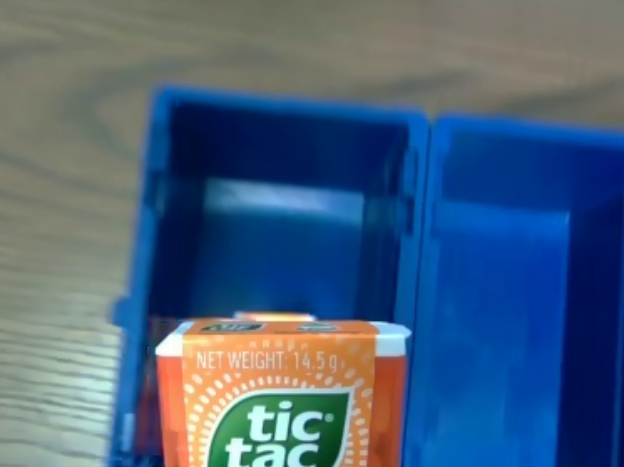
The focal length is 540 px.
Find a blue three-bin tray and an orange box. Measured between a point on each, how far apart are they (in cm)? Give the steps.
Blue three-bin tray: at (589, 260), depth ≈ 24.3 cm
Orange box: at (280, 390), depth ≈ 7.9 cm
Difference in the image plane ≈ 14.5 cm
Depth difference = 24.3 − 7.9 = 16.4 cm
Distance = √(difference in the image plane² + depth difference²) = √(14.5² + 16.4²) = 21.9 cm
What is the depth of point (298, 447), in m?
0.079
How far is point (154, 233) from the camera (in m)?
0.184
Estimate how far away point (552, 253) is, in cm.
26.0
